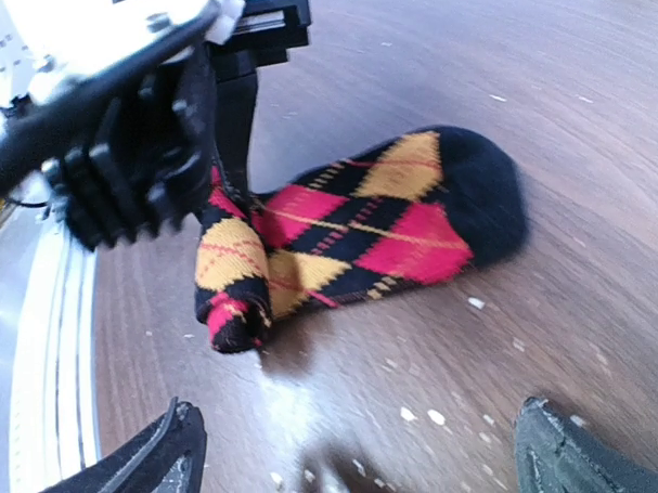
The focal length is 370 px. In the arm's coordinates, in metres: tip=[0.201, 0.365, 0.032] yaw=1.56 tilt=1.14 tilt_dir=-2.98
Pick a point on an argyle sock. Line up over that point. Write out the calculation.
Argyle sock: at (386, 221)
Going straight down, the gripper lands at: (382, 436)
Gap right in the picture ≈ 0.009 m
Gap up in the picture ≈ 0.082 m
Picture right, in the arm's axes = (cos(yaw), sin(yaw)) = (cos(1.56), sin(1.56)) = (0.011, 1.000)
Picture up, in the arm's axes = (-sin(yaw), cos(yaw)) = (-1.000, 0.011)
Move = gap right × picture right + gap up × picture up = 0.009 × (0.011, 1.000) + 0.082 × (-1.000, 0.011) = (-0.082, 0.010) m
Target = tip + move = (0.201, 0.365) + (-0.082, 0.010) = (0.119, 0.375) m
Distance to move = √((-0.082)² + 0.010²) = 0.083 m
Lined up to begin with (within 0.02 m)? 0.083 ≥ 0.02, so no
